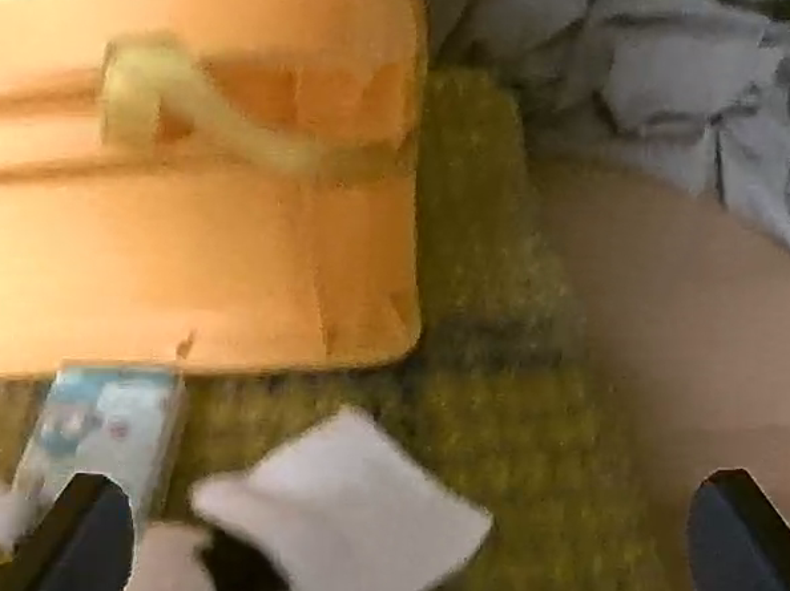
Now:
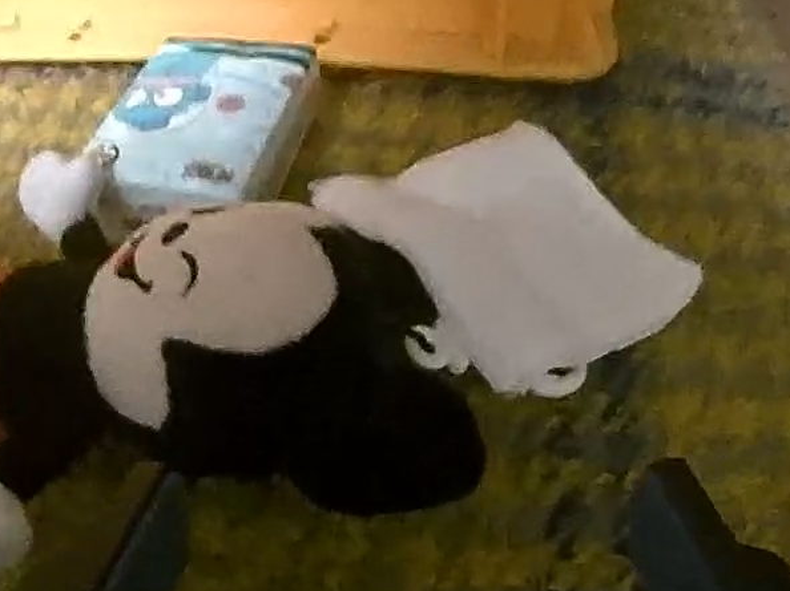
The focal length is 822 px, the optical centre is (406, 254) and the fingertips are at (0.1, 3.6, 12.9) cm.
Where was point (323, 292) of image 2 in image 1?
out of view
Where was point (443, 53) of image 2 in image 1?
[279, 353]
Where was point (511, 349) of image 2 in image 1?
out of view
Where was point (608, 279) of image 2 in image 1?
[418, 538]
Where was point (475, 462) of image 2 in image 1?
out of view
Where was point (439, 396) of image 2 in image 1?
out of view
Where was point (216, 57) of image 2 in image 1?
[102, 384]
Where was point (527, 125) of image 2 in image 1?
[351, 409]
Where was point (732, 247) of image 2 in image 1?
[520, 484]
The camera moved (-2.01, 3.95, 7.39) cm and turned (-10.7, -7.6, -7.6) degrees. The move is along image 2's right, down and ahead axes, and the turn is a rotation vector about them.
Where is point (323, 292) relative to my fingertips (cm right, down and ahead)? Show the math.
Match in image 1: out of view, so can't triangulate
Estimated depth ≈ 14.9 cm
Right of the camera = (x - centre x) · depth / focal length = (323 - 406) · 14.9 / 822 = -1.5 cm
Down from the camera = (y - centre y) · depth / focal length = (292 - 254) · 14.9 / 822 = 0.7 cm
Offset = (right, down, depth) - fingertips = (-1.5, 0.7, 14.9) - (0.1, 3.6, 12.9) = (-1.6, -2.9, 2.0) cm
If I closed now, would that point be between the fingertips? no
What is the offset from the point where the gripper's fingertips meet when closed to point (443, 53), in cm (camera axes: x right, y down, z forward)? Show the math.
Match in image 1: (279, 353)
Lens distortion: small
With the camera's turn undone = (279, 353) rotated by (10.7, 7.6, 7.6) degrees = (388, 189)
Parallax in y = 189 - 53 = 136 px
Pixels from centre = 189 - 254 = -65 px
Depth = (focal length · move down - pixels from centre · move ahead) / parallax = (822 · 3.95 - (-65) · 7.39) / 136 = (3246.9 - (-480.35)) / 136 = 3727.25 / 136 = 27.4 cm
Right of the camera = (x - centre x) · depth / focal length = (443 - 406) · 27.4 / 822 = 1.2 cm
Down from the camera = (y - centre y) · depth / focal length = (53 - 254) · 27.4 / 822 = -6.7 cm
Offset = (right, down, depth) - fingertips = (1.2, -6.7, 27.4) - (0.1, 3.6, 12.9) = (1.1, -10.3, 14.5) cm
If I closed now, would that point be between the fingertips? no
